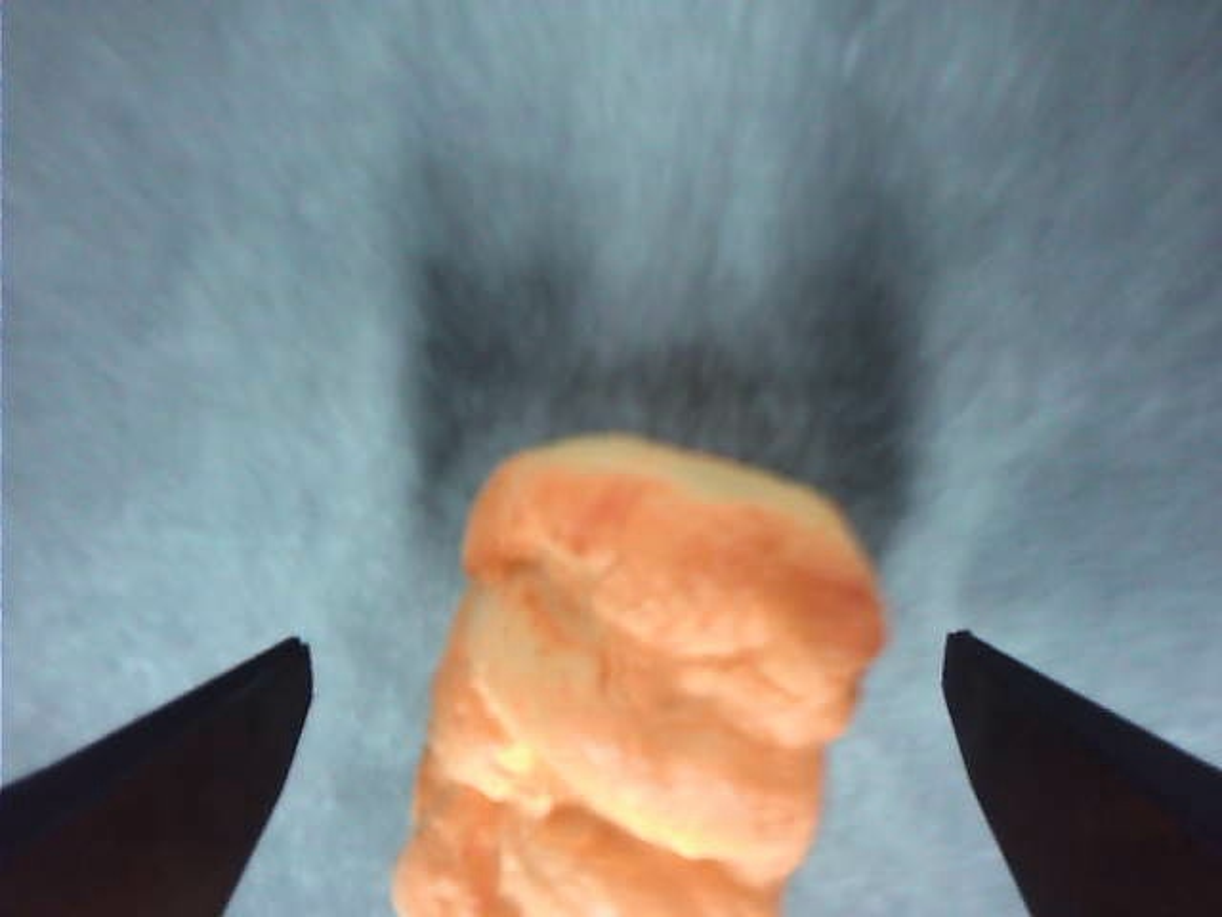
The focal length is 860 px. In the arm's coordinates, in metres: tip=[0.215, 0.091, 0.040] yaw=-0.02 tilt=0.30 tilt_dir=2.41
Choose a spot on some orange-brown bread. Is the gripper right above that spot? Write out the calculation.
Orange-brown bread: pixel (669, 635)
Going straight down, the gripper lands at: (633, 662)
Error right in the picture ≈ 0.007 m
Error up in the picture ≈ 0.010 m
Picture right, in the arm's axes = (cos(yaw), sin(yaw)) = (cos(-0.02), sin(-0.02)) = (1.000, -0.020)
Picture up, in the arm's axes = (-sin(yaw), cos(yaw)) = (0.020, 1.000)
Move = error right * picture right + error up * picture up = 0.007 * (1.000, -0.020) + 0.010 * (0.020, 1.000) = (0.007, 0.010) m
Target = tip + move = (0.215, 0.091) + (0.007, 0.010) = (0.222, 0.101) m
Distance to move = sqrt(0.007^2 + 0.010^2) = 0.012 m
Lined up (within 0.02 m)? 0.012 < 0.02, so yes
